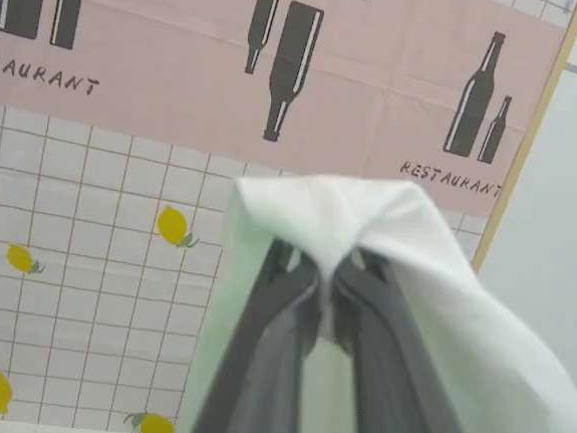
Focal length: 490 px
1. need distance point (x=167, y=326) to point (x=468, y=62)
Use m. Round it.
0.53 m
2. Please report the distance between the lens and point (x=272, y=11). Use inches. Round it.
22 in
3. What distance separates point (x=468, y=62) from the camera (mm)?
608 mm
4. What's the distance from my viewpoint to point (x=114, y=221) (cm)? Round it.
62 cm
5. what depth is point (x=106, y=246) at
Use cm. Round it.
63 cm
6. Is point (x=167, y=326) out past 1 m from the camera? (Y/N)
N
